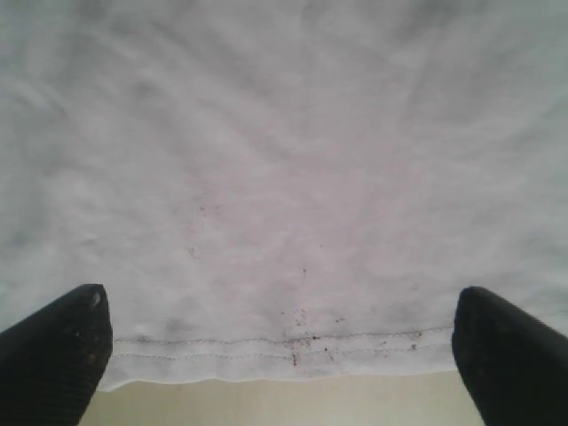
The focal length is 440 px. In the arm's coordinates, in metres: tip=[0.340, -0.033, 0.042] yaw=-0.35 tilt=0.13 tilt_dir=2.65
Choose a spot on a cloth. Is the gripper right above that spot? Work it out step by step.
Cloth: at (282, 179)
Spot straight below the gripper: (298, 230)
Gap right in the picture ~ -0.007 m
Gap up in the picture ~ 0.020 m
Picture right, in the arm's axes = (cos(yaw), sin(yaw)) = (cos(-0.35), sin(-0.35)) = (0.939, -0.343)
Picture up, in the arm's axes = (-sin(yaw), cos(yaw)) = (0.343, 0.939)
Move = gap right * picture right + gap up * picture up = -0.007 * (0.939, -0.343) + 0.020 * (0.343, 0.939) = (0.000, 0.021) m
New position = tip + move = (0.340, -0.033) + (0.000, 0.021) = (0.340, -0.012) m
Length of the move = sqrt(0.000**2 + 0.021**2) = 0.021 m
Lined up (within 0.02 m)? 0.021 >= 0.02, so no
